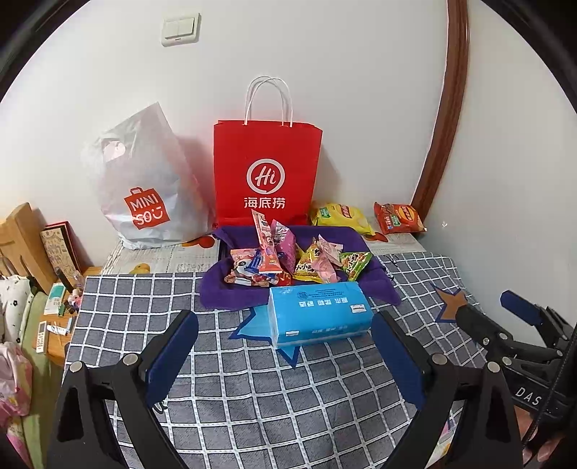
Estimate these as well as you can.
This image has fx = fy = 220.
### Which of the tall pink stick pack at (265,242) or the orange packet at (399,217) is the shorter distance from the camera?
(1) the tall pink stick pack
(2) the orange packet
1

### Which of the blue tissue pack at (319,314) or the red paper bag at (267,170) is the shorter distance from the camera?
(1) the blue tissue pack
(2) the red paper bag
1

### Which of the counter at (252,397) or the point at (282,213) is the shorter distance from the camera?
(1) the point at (282,213)
(2) the counter at (252,397)
2

### Which of the yellow chip bag at (341,217) or the point at (275,204) is the shorter distance from the camera?
(1) the yellow chip bag at (341,217)
(2) the point at (275,204)
2

### Which of the point at (343,214) or the purple cloth-lined tray at (231,292) is the shorter distance from the camera?
(1) the point at (343,214)
(2) the purple cloth-lined tray at (231,292)
2

